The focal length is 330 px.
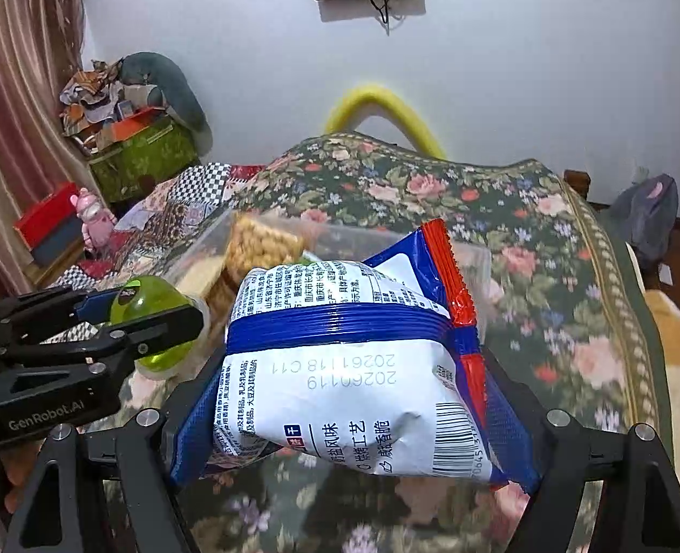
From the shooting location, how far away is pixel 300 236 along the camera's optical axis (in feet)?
0.887

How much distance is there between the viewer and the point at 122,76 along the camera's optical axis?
1239 millimetres

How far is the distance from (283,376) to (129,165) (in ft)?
5.234

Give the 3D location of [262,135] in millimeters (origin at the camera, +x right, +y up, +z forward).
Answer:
(-379, 679, 1485)

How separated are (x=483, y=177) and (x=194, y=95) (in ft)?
4.902

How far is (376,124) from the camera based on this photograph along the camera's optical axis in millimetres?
1298

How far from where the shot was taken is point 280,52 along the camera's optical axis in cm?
117.8

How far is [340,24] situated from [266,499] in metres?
1.420

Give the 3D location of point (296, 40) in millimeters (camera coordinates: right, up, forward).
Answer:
(-188, 973, 1124)

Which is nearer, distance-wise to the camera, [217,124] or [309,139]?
[309,139]

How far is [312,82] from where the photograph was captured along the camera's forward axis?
1.246m

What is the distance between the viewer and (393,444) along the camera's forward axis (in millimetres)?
79

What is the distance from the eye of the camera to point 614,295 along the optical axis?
0.885 feet

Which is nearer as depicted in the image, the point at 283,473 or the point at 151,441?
the point at 151,441

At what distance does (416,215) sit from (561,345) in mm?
265

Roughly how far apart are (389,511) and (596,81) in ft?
4.833

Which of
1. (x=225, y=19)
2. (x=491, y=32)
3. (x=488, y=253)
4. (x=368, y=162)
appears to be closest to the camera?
(x=488, y=253)

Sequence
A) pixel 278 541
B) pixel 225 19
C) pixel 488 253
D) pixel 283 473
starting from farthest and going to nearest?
1. pixel 225 19
2. pixel 488 253
3. pixel 283 473
4. pixel 278 541

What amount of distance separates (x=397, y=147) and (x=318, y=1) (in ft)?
2.996

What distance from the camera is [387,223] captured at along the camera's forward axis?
0.415 meters

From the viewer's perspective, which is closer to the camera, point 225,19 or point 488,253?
point 488,253

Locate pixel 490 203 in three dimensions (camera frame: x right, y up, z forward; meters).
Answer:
(0.224, 0.108, 0.452)

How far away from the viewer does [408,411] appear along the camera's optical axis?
0.077 metres
